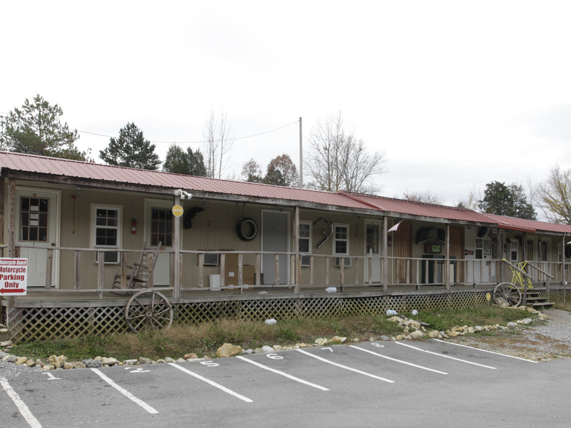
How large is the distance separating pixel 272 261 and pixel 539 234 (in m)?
12.4

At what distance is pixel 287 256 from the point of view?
44.4 ft

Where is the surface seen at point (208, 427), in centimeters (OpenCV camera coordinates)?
(-74, 206, 490)

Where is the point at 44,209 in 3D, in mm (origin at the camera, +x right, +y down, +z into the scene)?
(-4807, -87, 10176)

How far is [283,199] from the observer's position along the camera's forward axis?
1121 cm

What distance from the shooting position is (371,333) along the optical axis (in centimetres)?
1080

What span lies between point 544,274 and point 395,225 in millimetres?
7593

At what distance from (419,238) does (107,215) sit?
10267mm

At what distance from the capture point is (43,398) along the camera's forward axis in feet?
18.4

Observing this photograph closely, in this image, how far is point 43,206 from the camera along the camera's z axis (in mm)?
10161

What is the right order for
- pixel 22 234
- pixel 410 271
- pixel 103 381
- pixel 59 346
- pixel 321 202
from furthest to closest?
pixel 410 271 > pixel 321 202 > pixel 22 234 > pixel 59 346 > pixel 103 381

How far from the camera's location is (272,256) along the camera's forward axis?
13585 millimetres

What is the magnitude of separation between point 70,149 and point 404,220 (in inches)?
827

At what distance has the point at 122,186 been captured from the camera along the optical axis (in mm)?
8990

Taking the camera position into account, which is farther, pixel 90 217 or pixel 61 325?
pixel 90 217

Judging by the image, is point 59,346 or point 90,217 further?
point 90,217

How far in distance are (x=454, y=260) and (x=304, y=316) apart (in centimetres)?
601

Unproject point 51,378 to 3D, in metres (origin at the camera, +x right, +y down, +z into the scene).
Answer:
(-2.95, 2.08, 6.44)

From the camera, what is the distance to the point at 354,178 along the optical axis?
3777cm

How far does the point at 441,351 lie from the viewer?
31.7ft

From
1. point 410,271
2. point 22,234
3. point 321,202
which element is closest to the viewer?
point 22,234

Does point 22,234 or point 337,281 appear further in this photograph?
point 337,281

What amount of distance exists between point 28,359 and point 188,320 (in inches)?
134
